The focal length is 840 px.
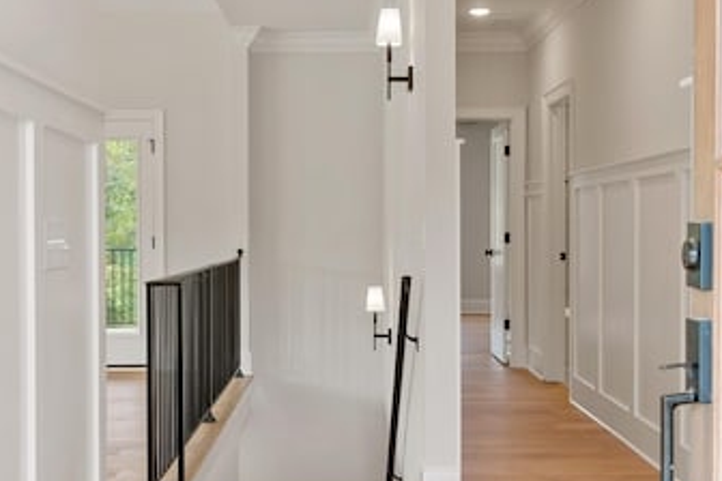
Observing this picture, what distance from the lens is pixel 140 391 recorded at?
19.3 feet

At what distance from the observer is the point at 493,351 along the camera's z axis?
26.0 ft

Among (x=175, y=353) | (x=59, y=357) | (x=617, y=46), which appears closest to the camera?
(x=59, y=357)

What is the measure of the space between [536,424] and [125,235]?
3643mm

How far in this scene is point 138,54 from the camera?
6719mm

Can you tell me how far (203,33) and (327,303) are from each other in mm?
2401

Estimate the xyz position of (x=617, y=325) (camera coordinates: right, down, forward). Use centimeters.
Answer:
(143, 47, 467)

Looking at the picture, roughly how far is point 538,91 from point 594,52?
139 centimetres

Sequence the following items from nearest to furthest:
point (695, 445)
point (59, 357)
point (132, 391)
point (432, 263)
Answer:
point (695, 445) → point (59, 357) → point (432, 263) → point (132, 391)

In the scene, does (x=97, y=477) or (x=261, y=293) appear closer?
(x=97, y=477)

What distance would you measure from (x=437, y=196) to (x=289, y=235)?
367cm

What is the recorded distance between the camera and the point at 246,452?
21.6ft

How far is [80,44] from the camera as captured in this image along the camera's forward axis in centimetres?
222

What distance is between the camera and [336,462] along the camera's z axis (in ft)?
21.8

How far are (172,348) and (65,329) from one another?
5.98ft

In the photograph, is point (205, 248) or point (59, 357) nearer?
point (59, 357)

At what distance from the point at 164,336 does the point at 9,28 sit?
230 centimetres

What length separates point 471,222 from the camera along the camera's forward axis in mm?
11963

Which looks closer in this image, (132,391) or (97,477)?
(97,477)

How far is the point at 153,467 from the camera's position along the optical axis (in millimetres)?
3342

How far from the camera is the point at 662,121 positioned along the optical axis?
13.3 feet

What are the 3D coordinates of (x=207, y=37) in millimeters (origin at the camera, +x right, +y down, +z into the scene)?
(-1236, -1631, 6723)

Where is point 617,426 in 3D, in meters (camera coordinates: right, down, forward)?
(1.40, 1.02, 4.58)
